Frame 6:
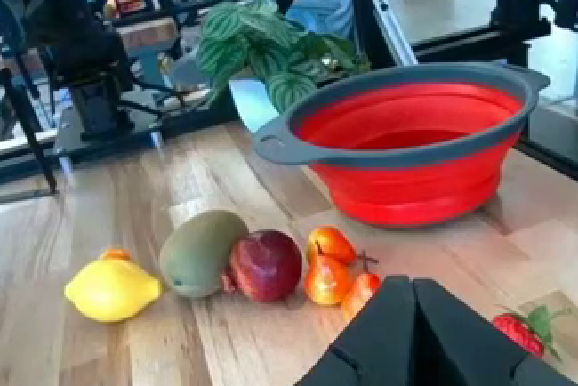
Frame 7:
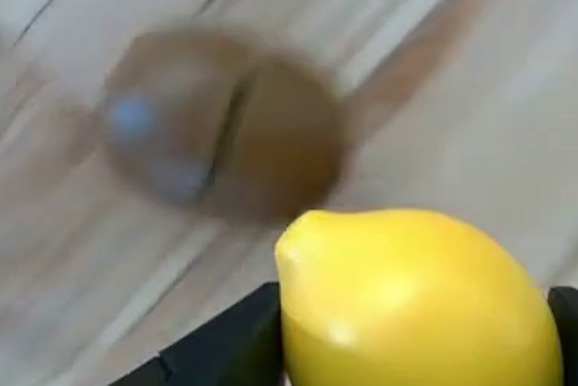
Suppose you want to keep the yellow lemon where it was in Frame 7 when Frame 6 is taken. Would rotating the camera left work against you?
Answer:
No
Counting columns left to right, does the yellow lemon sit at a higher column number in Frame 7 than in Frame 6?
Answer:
Yes
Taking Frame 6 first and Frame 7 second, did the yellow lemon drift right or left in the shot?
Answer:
Right
